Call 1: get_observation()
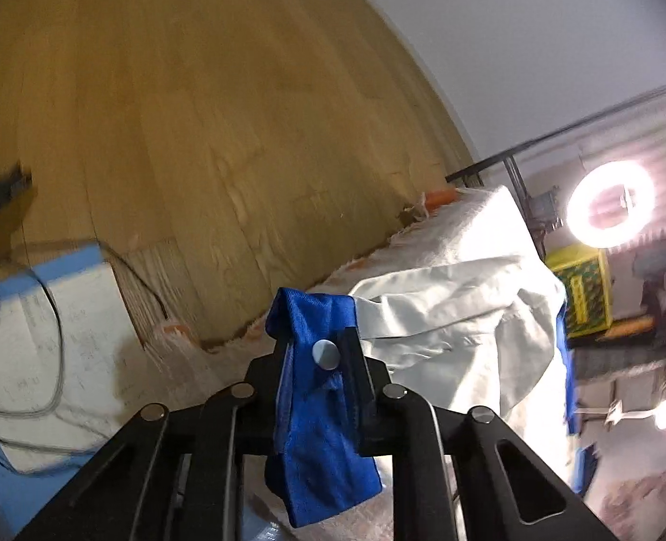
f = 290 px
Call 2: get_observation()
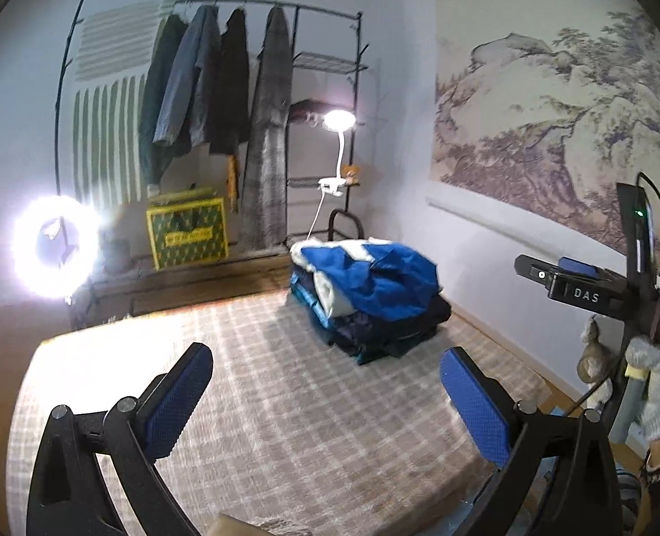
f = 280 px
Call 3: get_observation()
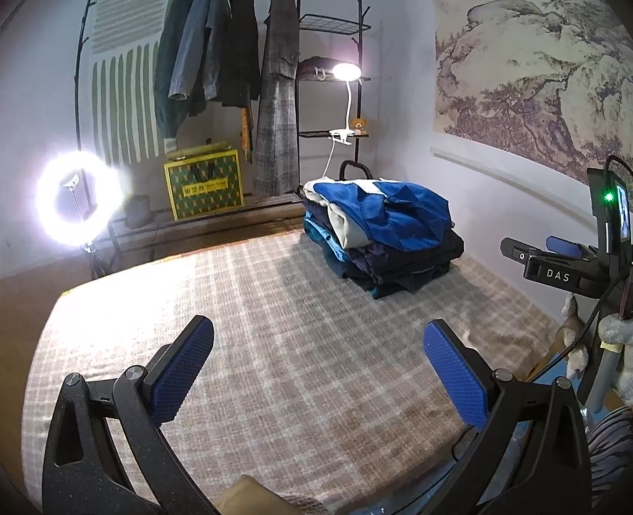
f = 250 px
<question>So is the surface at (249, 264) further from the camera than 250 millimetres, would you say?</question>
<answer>Yes.</answer>
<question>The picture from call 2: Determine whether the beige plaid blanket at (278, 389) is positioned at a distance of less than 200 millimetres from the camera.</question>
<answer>No.</answer>
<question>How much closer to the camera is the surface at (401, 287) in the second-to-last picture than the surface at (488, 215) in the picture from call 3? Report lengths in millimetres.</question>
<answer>375 millimetres.</answer>
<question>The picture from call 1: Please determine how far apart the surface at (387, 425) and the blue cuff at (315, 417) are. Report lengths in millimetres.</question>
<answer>Approx. 34 millimetres.</answer>
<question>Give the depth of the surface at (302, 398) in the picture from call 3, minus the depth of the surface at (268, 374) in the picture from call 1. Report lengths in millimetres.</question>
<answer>238 millimetres.</answer>
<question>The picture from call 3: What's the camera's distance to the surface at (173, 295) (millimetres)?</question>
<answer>Approx. 486 millimetres.</answer>
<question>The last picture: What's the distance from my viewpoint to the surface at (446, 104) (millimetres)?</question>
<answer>Approx. 1012 millimetres.</answer>
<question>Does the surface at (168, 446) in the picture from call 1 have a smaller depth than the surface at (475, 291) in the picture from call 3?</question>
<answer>Yes.</answer>
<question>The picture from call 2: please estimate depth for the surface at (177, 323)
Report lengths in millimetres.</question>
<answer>Approx. 602 millimetres.</answer>
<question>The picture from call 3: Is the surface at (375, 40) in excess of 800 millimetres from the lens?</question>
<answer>Yes.</answer>
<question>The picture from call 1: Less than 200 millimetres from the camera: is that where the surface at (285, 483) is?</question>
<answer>Yes.</answer>
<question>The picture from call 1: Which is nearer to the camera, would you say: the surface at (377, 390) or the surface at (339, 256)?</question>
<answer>The surface at (377, 390).</answer>
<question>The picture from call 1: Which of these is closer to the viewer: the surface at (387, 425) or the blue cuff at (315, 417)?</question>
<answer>The surface at (387, 425).</answer>
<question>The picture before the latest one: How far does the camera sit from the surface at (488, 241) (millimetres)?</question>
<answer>Approx. 1077 millimetres.</answer>
